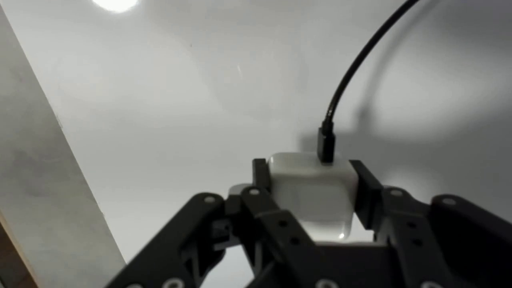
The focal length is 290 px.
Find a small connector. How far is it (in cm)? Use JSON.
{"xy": [326, 143], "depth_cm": 15.5}
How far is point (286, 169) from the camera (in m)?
0.148
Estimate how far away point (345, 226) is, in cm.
15.2
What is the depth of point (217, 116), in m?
0.210
